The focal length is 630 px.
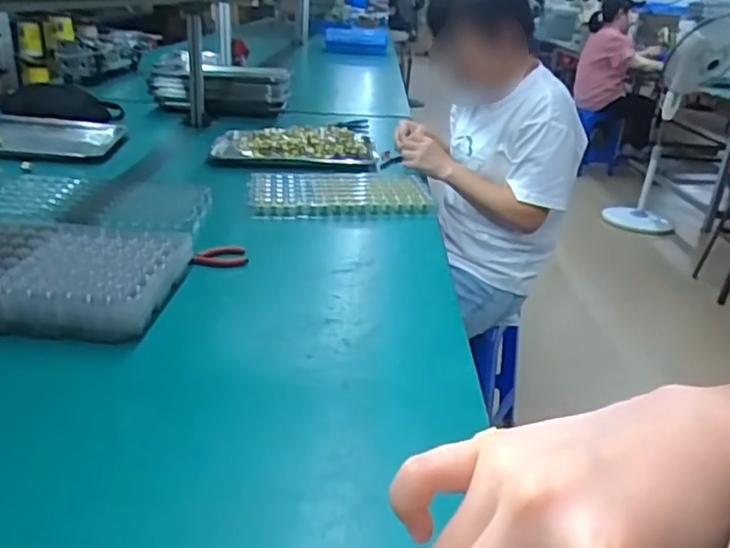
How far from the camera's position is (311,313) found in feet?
2.572

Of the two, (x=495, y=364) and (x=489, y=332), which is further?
(x=495, y=364)

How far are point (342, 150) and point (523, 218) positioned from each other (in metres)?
0.434

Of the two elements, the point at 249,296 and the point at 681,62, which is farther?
the point at 681,62

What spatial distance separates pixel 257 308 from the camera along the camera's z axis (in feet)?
2.598

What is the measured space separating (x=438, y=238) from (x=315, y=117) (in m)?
0.861

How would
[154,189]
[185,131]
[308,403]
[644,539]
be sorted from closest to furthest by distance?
[644,539], [308,403], [154,189], [185,131]

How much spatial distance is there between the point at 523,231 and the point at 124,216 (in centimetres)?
73.9

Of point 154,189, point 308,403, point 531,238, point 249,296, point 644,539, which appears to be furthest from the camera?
point 531,238

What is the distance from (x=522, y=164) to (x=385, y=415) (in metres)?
0.738

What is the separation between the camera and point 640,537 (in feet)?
0.628

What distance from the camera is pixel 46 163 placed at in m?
1.227

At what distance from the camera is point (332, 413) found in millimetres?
613

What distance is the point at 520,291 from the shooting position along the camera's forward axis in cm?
135.0

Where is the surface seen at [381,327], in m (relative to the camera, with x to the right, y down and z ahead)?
(0.020, 0.065, 0.764)

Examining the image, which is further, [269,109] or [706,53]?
[706,53]

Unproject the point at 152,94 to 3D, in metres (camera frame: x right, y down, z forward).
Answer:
(-0.573, -0.485, 1.715)

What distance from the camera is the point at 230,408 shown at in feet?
2.036

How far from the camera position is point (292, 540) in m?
0.475

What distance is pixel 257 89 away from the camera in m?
1.705

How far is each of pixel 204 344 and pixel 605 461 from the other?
565mm

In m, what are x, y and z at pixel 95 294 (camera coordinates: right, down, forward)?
(-0.297, 0.023, 0.699)

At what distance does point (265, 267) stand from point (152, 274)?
17.4 centimetres
